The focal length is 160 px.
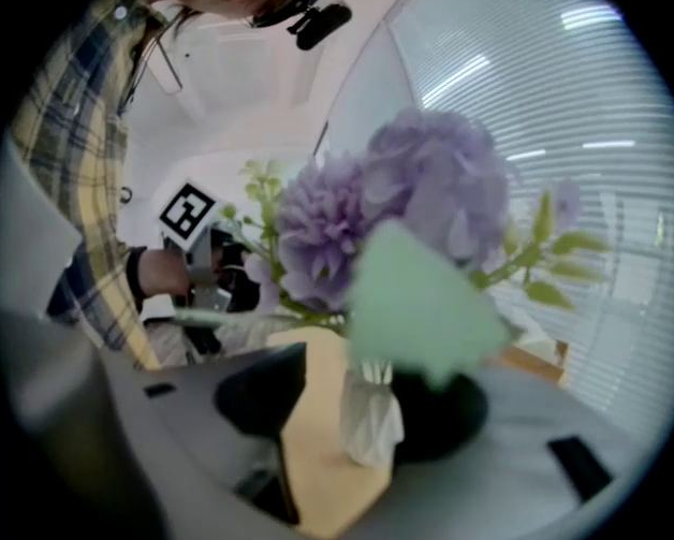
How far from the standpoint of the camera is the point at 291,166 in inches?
82.31

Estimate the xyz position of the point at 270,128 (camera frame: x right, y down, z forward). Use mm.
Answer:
(-1050, -2201, 1929)

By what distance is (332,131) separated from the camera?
128.6cm

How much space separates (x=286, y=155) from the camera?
6.716 ft

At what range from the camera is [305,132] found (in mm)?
2079

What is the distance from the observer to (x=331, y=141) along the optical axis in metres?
1.329

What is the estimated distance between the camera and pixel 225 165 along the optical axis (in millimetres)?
1835

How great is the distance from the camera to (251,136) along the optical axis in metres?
1.873

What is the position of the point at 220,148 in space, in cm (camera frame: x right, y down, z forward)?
(-176.3, -180.0, 176.8)

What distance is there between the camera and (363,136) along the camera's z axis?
843 millimetres

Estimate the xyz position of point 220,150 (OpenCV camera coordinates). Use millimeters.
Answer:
(-1756, -1761, 1775)

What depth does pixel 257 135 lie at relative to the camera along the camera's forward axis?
1.891 meters
